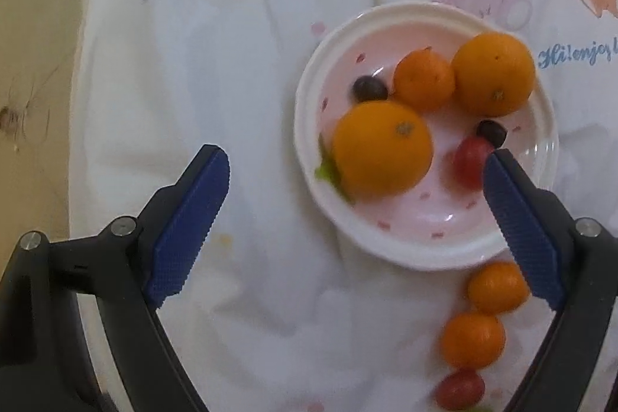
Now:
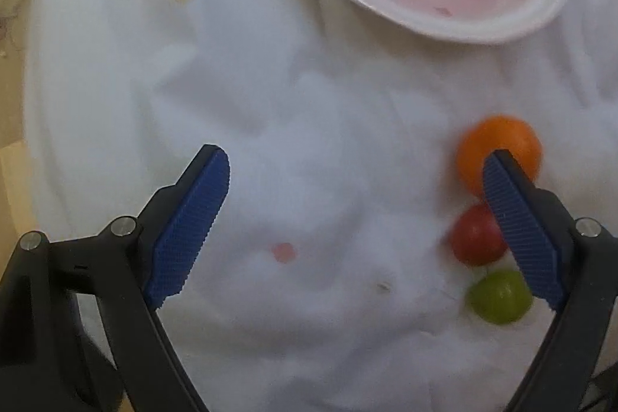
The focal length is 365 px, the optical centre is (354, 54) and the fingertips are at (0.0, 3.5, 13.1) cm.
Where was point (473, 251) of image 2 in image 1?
[452, 402]
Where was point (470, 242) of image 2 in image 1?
[451, 396]
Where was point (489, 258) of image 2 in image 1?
[464, 405]
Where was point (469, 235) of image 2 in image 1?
[450, 392]
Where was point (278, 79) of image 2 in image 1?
[306, 305]
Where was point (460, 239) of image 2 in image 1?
[443, 396]
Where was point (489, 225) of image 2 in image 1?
[466, 385]
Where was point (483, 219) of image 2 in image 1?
[461, 381]
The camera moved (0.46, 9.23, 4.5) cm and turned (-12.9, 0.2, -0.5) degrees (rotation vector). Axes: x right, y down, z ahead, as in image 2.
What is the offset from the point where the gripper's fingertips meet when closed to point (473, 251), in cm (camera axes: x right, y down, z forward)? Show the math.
Same point in image 1: (452, 402)
Lens distortion: too large to triangulate
Depth by eye ≈ 14.2 cm
Right of the camera ≈ 5.4 cm
Down from the camera ≈ 9.0 cm
From the fingertips = (right, down, depth) - fingertips = (5.4, 9.0, 14.2) - (0.0, 3.5, 13.1) = (5.4, 5.5, 1.1) cm
If I closed now, would that point be between the fingertips? no
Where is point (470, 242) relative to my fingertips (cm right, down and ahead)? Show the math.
Same point in image 1: (451, 396)
Lens distortion: too large to triangulate
Depth by eye ≈ 14.4 cm
Right of the camera ≈ 5.3 cm
Down from the camera ≈ 8.6 cm
From the fingertips = (right, down, depth) - fingertips = (5.3, 8.6, 14.4) - (0.0, 3.5, 13.1) = (5.3, 5.1, 1.3) cm
If I closed now, would that point be between the fingertips? no
